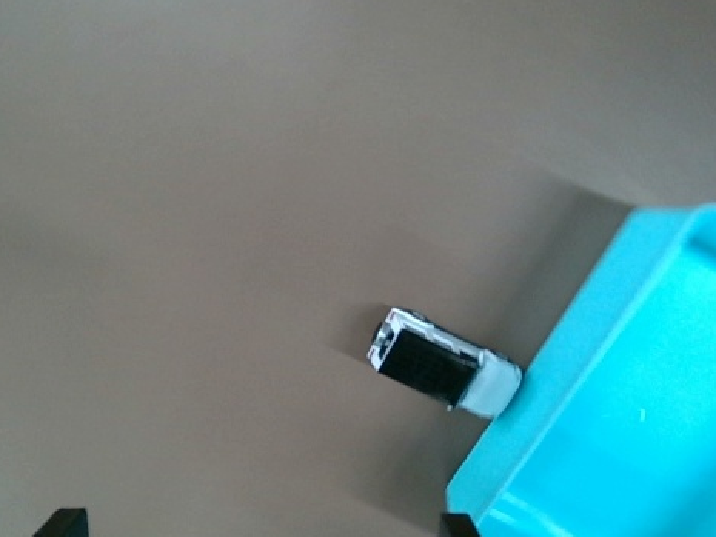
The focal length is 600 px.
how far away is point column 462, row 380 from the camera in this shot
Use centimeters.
43.0cm
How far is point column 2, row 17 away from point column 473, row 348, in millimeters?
432mm
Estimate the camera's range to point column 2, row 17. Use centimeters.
44.1cm
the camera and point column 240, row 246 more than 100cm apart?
No
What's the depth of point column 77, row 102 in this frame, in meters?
0.453m
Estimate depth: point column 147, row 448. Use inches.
20.1in
